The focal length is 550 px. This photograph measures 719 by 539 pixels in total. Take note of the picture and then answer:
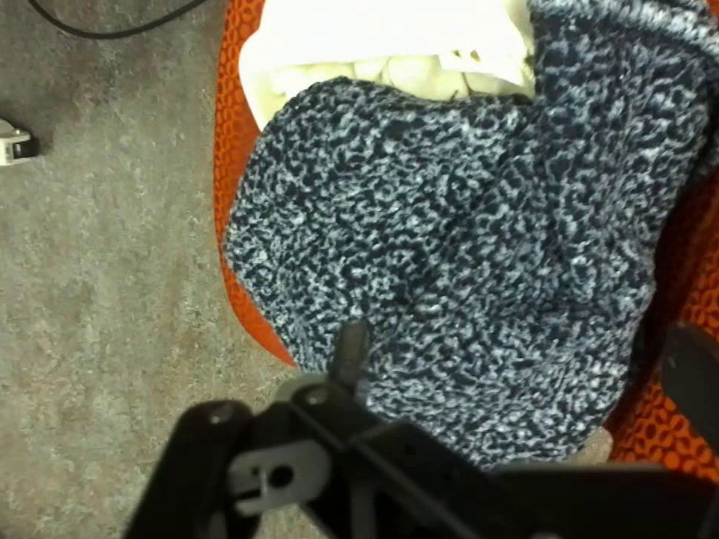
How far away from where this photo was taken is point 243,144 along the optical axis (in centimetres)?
56.6

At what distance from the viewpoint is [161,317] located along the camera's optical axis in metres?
1.30

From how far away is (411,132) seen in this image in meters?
0.38

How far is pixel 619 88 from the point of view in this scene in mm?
353

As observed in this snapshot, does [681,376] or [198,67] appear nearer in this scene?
[681,376]

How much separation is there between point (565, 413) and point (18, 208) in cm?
122.4

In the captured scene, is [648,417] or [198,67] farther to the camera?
[198,67]

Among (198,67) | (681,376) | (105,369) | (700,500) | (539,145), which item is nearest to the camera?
(700,500)

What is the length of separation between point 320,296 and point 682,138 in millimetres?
301

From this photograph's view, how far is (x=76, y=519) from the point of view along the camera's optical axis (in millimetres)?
1623

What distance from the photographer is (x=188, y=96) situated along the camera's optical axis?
107.1cm

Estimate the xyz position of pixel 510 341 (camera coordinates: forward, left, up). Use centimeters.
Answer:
(39.1, -11.0, -5.3)

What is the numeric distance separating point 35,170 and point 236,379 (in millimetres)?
617

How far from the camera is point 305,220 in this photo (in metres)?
0.46

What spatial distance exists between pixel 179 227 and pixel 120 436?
63.4 centimetres

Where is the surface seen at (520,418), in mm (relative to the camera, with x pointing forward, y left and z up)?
(439, -131, -122)

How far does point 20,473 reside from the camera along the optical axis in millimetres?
1578

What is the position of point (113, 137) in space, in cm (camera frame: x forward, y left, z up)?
(113.1, 48.2, 26.1)

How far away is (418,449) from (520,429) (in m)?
0.39

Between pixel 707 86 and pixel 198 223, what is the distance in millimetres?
1002

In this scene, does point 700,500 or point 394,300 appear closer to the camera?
point 700,500

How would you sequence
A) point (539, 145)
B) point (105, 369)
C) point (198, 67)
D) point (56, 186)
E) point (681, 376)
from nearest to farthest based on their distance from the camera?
point (681, 376) → point (539, 145) → point (198, 67) → point (56, 186) → point (105, 369)

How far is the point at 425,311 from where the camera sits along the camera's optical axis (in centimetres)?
38.1
